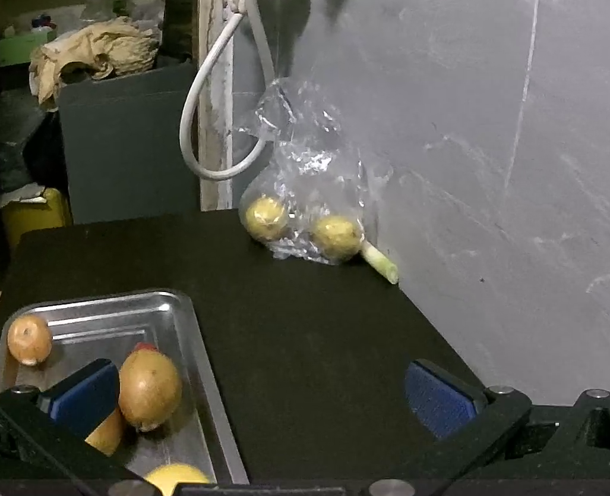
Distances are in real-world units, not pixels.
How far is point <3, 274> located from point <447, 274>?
177.5 cm.

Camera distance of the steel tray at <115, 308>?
44.7 cm.

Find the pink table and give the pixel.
Not visible.

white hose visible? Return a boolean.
True

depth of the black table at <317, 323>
47.2 cm.

